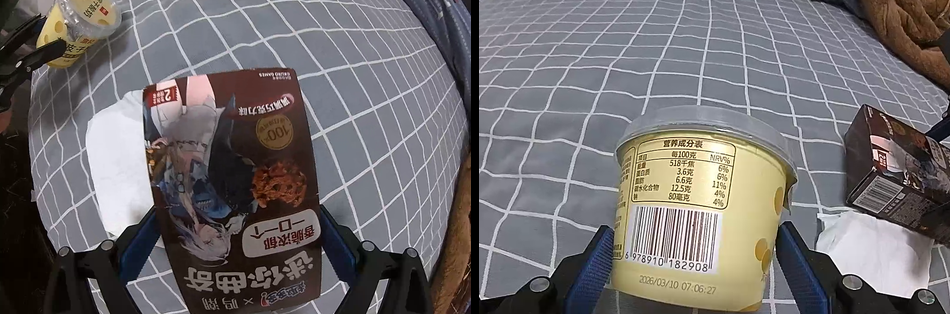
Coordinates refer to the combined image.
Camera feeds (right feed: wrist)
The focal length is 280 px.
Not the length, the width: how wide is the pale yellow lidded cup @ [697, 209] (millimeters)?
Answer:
62mm wide.
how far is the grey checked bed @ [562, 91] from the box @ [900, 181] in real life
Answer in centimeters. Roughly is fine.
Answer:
The distance is about 31cm.
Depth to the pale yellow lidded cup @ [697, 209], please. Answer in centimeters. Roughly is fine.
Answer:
9cm, roughly.
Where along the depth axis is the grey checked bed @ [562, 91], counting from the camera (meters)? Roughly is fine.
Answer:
Roughly 0.25m from the viewpoint.
